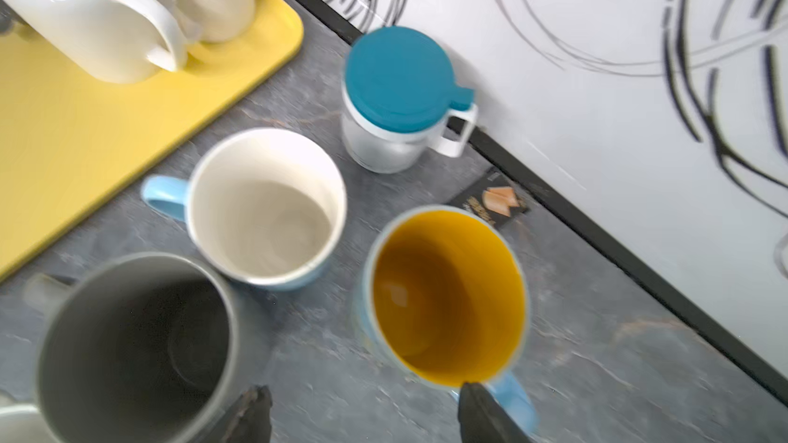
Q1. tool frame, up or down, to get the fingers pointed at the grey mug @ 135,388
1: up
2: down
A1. 2

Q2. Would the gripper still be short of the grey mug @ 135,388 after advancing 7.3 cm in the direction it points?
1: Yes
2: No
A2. 2

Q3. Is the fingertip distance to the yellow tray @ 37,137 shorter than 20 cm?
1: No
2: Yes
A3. 1

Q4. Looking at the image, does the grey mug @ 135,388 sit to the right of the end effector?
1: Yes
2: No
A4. 2

